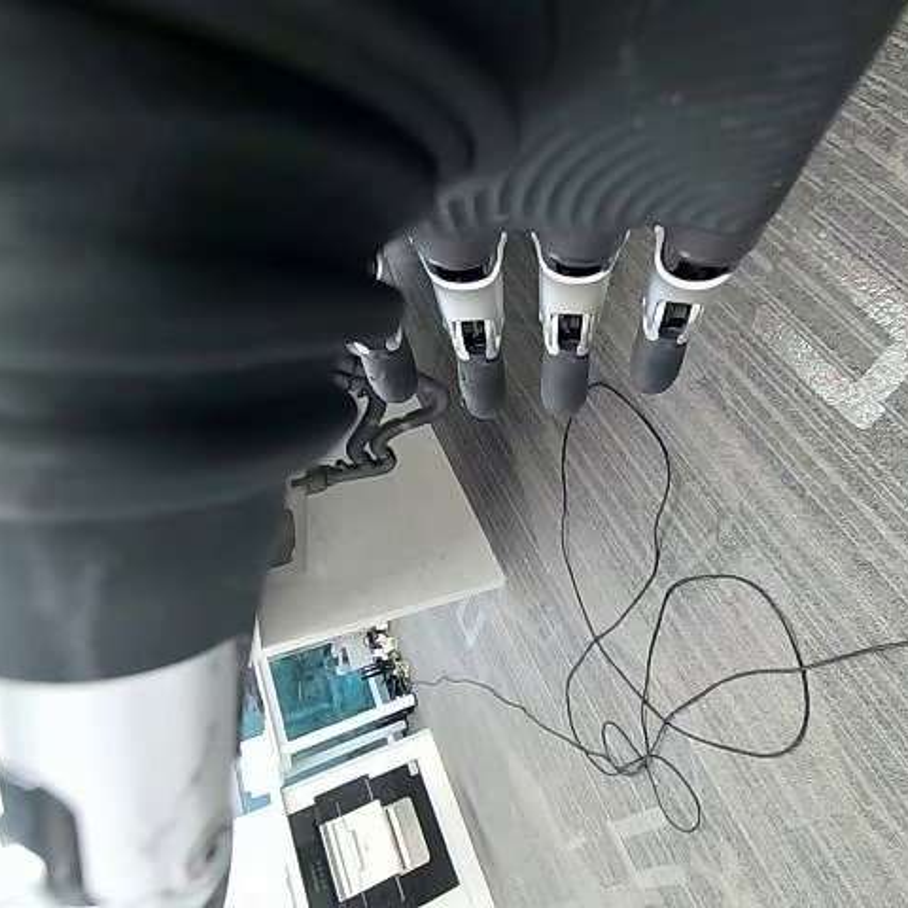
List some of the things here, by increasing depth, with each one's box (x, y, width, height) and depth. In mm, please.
black cable: [291, 369, 159, 125], 1347 mm
white shelf: [259, 428, 244, 228], 1606 mm

